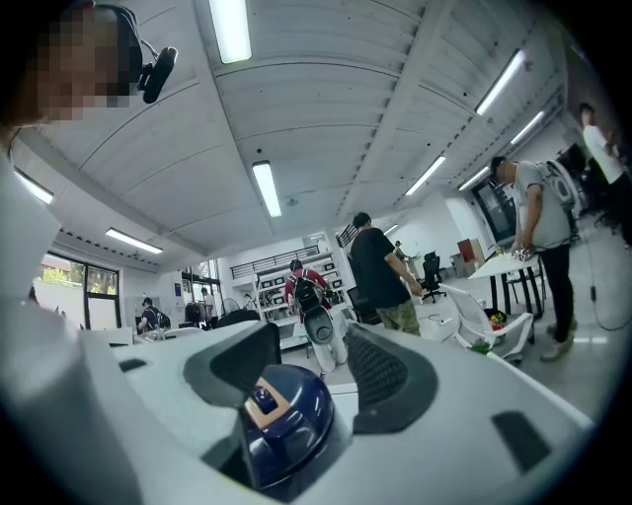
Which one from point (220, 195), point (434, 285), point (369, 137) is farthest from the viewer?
point (434, 285)

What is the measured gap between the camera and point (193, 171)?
1438 mm

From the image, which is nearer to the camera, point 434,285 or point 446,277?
point 434,285

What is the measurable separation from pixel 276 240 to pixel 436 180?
4.571m

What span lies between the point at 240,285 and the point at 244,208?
9.451ft

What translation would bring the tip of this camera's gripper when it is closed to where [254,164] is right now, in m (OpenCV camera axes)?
(-0.565, -0.981, 1.292)

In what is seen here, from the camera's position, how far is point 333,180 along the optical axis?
98.64 inches

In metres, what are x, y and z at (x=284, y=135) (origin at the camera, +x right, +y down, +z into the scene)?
(-0.272, -1.352, 1.466)

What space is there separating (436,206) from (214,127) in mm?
5071

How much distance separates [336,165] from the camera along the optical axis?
84.91 inches

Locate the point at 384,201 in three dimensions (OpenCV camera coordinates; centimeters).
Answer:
(213.2, -140.2, 379.4)

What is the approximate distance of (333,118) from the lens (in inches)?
54.64

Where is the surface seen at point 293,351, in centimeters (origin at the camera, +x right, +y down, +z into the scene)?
(-28.6, 196.5, 260.1)

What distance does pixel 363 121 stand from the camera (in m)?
1.475

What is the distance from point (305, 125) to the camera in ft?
4.622

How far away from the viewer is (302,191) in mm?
2598

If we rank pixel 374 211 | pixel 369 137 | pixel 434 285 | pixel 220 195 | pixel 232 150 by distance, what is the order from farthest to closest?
pixel 374 211 > pixel 434 285 > pixel 220 195 > pixel 369 137 > pixel 232 150

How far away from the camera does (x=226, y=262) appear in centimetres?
463.1

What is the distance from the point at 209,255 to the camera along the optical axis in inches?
136.18

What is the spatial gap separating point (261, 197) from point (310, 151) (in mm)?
1069

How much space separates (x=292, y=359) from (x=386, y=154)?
3.929m

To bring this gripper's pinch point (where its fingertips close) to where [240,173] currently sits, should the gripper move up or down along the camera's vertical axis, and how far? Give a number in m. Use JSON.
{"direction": "up", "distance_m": 1.017}

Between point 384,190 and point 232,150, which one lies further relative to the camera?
point 384,190

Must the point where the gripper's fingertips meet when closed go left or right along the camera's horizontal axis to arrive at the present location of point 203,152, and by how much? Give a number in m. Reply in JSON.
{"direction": "left", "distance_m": 1.164}

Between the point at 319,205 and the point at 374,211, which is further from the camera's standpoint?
the point at 374,211

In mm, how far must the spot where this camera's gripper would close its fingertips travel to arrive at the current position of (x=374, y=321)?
2307

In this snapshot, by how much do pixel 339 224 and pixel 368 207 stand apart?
98.1cm
